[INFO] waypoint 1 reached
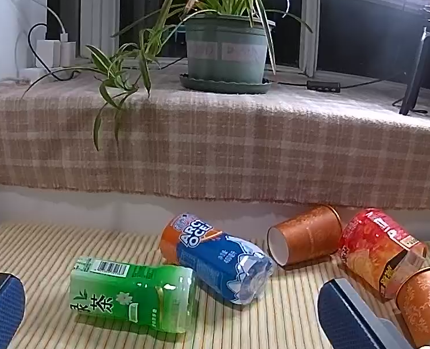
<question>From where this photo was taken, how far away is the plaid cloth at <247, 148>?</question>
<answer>about 18.0 inches</answer>
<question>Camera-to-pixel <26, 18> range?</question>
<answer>about 22.4 inches</answer>
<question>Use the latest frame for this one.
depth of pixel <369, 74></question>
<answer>about 46.7 inches</answer>
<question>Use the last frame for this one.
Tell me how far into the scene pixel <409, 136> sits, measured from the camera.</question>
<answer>about 17.9 inches</answer>
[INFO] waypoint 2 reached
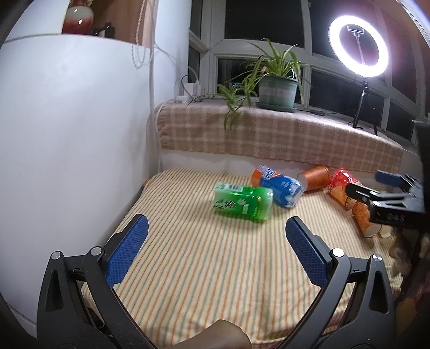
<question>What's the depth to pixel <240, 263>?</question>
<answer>about 9.2 inches</answer>
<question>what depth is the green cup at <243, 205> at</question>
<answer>about 12.3 inches</answer>
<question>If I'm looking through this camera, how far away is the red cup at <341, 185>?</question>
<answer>about 13.4 inches</answer>
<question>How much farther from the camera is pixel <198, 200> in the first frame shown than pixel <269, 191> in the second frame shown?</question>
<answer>6.6 inches</answer>
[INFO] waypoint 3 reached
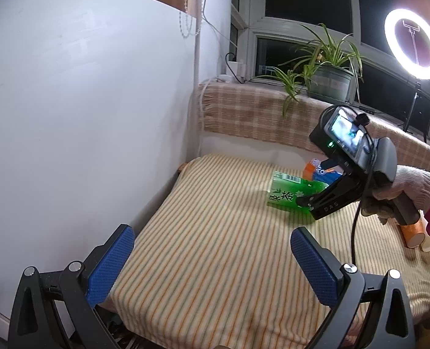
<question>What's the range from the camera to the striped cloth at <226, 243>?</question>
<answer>about 10.6 inches</answer>
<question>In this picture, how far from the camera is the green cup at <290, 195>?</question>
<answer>about 12.7 inches</answer>
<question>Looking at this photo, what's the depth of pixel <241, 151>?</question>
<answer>about 20.8 inches</answer>
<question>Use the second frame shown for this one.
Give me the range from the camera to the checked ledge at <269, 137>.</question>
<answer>about 17.1 inches</answer>
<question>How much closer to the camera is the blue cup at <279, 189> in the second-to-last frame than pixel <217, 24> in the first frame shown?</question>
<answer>5.5 inches</answer>
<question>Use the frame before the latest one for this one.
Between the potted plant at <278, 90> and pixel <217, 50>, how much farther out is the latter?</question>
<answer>about 19.2 inches</answer>
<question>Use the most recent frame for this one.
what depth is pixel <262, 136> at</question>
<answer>about 19.0 inches</answer>
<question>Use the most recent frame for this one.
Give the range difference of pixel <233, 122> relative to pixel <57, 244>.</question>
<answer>about 12.4 inches</answer>
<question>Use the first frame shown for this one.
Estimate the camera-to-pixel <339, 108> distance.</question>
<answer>about 19.1 inches</answer>
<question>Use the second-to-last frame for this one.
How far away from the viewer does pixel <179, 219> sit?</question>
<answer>about 12.8 inches</answer>
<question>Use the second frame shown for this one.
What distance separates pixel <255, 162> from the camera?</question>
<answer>about 18.9 inches</answer>
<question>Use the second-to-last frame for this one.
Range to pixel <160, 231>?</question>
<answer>about 11.3 inches</answer>
